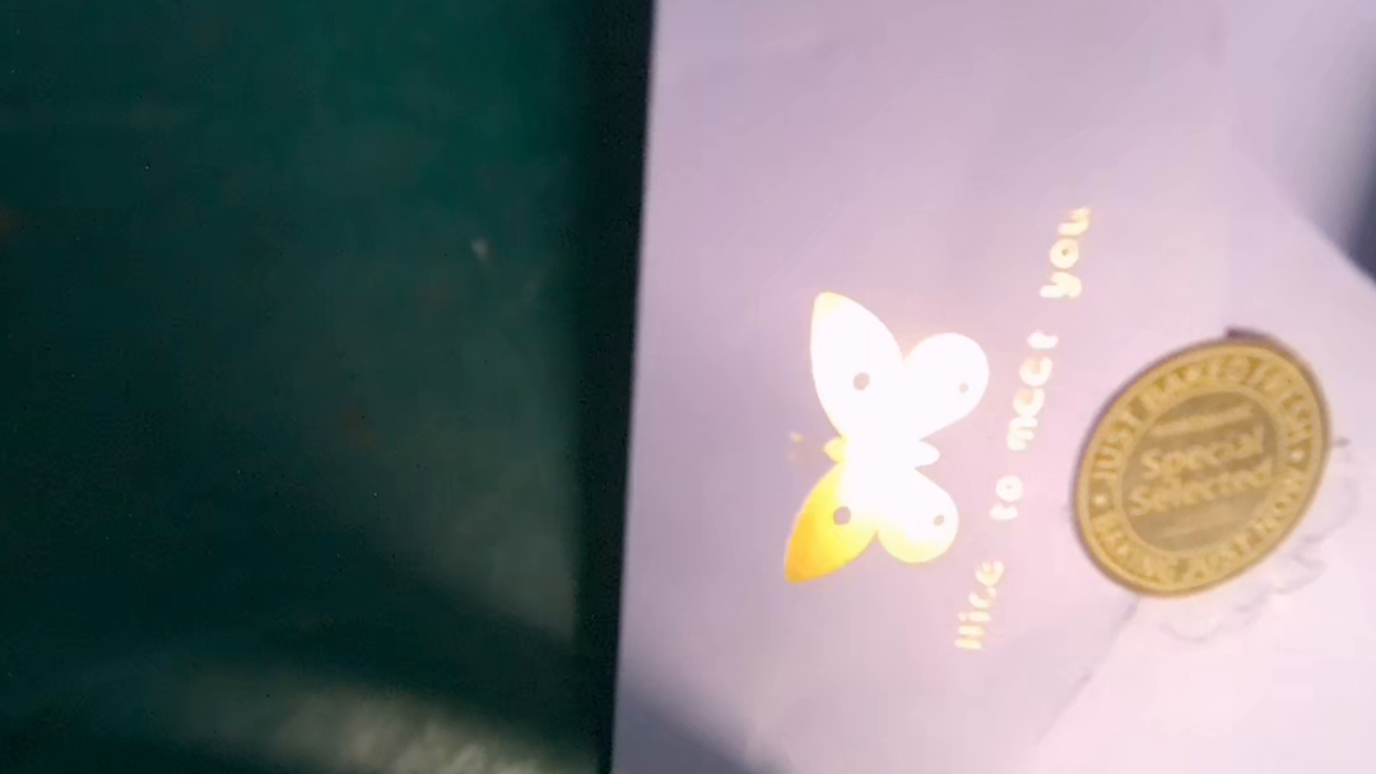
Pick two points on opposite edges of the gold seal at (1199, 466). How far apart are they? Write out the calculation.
True span ≈ 2.8 cm
Edge pixels: (1084, 544), (1318, 388)
Apparent span = √((1318 - 1084)² + (544 - 388)²) = 281 px
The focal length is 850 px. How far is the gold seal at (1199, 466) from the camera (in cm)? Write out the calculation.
Depth = focal length × true span / apparent span = 850 × 2.8 / 281 = 8.5 cm
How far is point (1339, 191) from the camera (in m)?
0.08
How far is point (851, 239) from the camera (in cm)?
7.3
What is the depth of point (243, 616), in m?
0.06
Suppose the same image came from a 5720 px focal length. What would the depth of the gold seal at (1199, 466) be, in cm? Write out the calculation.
Depth = focal length × true span / apparent span = 5720 × 2.8 / 281 = 57.0 cm
